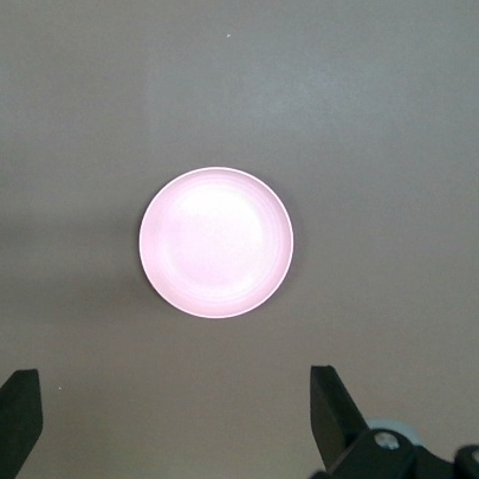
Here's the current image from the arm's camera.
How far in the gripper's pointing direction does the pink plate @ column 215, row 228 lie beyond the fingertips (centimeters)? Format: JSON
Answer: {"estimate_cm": 43.7}
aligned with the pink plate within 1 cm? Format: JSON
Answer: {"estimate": false}
